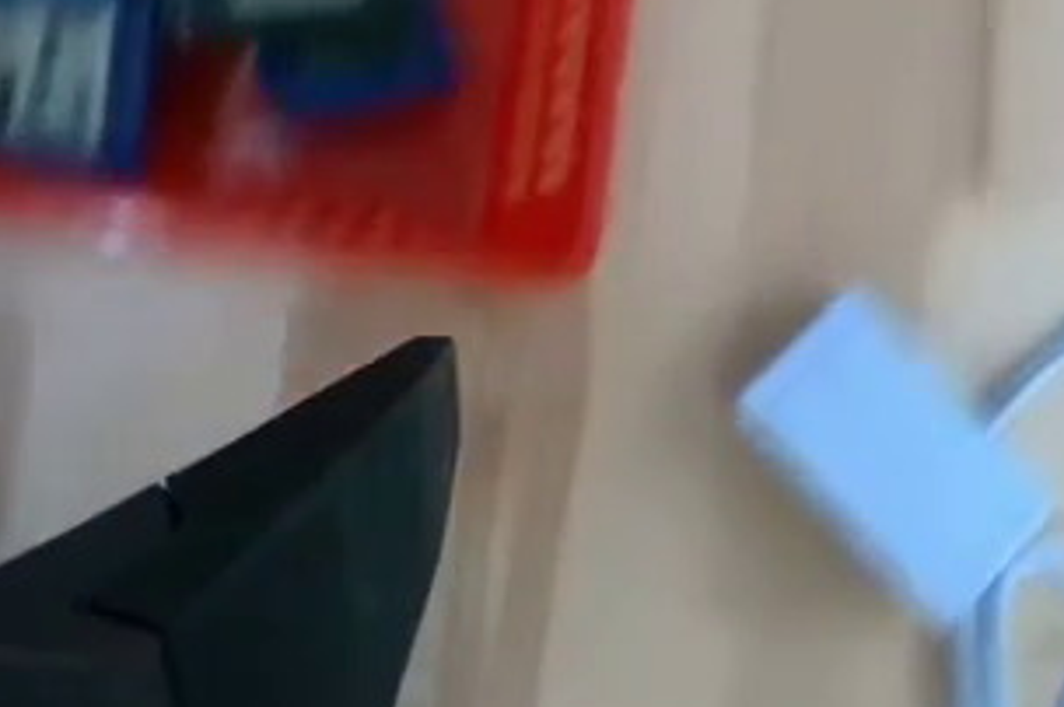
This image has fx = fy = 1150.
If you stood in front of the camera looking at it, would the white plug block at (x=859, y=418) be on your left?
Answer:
yes
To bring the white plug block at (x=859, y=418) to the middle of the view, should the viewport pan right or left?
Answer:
right
